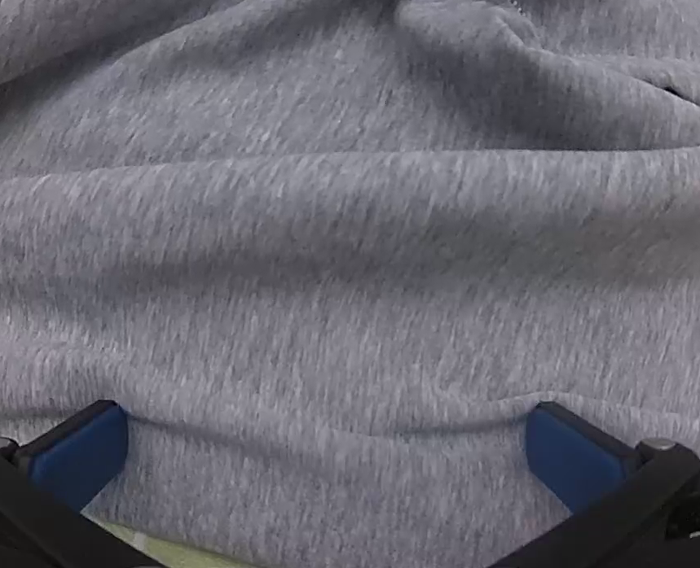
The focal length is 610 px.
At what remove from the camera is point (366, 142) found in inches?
6.05

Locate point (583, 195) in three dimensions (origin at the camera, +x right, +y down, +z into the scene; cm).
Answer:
(5.7, -2.1, 14.0)

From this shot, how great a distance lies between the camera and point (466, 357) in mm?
147

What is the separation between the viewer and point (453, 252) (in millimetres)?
145

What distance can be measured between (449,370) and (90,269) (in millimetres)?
94

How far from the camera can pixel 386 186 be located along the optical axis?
140 millimetres

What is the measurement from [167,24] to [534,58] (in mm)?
104

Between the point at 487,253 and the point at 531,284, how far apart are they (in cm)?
1.5

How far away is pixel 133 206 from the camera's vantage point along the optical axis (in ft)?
0.465

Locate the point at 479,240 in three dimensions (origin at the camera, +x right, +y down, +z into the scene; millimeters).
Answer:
(31, -10, 144)

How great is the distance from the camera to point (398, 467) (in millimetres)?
142

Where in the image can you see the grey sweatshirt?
(327, 126)

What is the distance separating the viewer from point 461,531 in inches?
5.51

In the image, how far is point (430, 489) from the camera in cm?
14.2

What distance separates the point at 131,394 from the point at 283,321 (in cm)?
4.3
